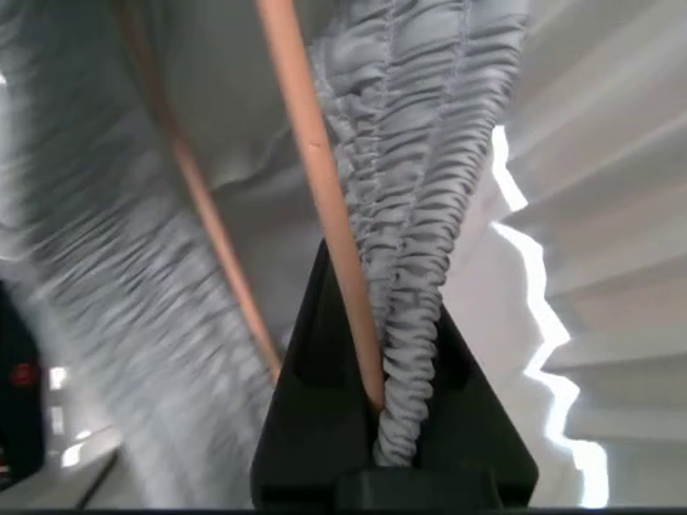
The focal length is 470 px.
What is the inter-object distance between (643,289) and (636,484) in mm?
472

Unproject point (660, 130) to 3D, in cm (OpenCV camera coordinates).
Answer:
(68.0, -27.2, 101.3)

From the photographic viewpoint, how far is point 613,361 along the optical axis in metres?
1.086

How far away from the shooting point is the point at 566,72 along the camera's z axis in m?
1.222

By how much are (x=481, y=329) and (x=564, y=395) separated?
282mm

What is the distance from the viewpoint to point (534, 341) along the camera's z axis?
1.292 meters

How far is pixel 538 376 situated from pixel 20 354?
118.4 cm

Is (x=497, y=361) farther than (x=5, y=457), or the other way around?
(x=497, y=361)

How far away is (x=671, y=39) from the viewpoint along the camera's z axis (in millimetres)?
977

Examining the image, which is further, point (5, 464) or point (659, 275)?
point (659, 275)

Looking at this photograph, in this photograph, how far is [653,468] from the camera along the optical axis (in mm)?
1074

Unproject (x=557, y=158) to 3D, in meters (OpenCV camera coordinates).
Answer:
(0.572, -0.268, 1.263)

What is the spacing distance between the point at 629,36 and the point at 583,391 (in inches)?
33.73

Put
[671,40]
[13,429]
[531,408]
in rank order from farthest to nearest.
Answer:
1. [531,408]
2. [671,40]
3. [13,429]

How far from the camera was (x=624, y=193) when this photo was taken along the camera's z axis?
110.5 cm

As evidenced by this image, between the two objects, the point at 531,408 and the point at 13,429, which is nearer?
the point at 13,429

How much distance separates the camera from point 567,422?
122.6 centimetres

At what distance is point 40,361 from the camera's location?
0.643 metres

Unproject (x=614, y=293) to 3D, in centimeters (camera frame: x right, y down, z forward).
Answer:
(65.7, 8.9, 114.6)

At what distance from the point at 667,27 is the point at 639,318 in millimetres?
630

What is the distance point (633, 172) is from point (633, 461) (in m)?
0.679

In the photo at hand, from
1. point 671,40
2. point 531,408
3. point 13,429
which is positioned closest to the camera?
point 13,429

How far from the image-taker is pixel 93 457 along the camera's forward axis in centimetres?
63.3
